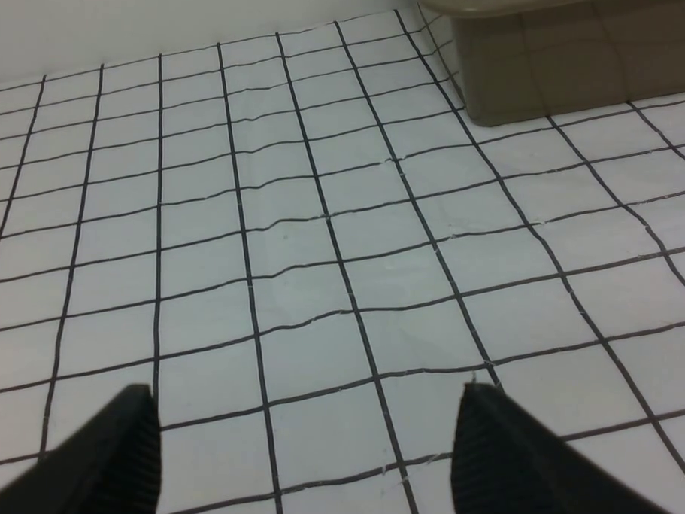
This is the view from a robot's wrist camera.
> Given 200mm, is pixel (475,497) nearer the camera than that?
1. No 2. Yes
2
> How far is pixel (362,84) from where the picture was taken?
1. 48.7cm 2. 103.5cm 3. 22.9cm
1
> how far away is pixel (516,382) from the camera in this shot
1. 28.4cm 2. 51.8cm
1
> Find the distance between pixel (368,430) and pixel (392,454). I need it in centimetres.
1.4cm
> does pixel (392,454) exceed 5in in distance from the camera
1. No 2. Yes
2
